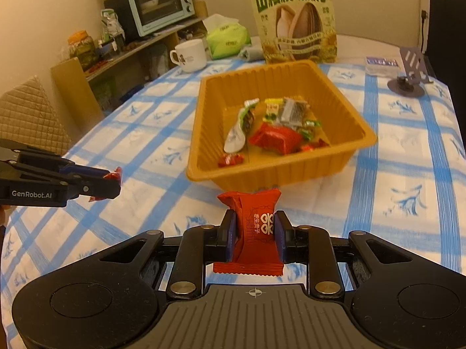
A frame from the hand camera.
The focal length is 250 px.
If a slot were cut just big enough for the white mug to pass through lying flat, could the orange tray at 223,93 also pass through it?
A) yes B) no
B
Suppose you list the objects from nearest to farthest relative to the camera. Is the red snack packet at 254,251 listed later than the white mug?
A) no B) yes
A
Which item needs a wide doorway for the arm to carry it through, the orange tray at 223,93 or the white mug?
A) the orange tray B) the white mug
A
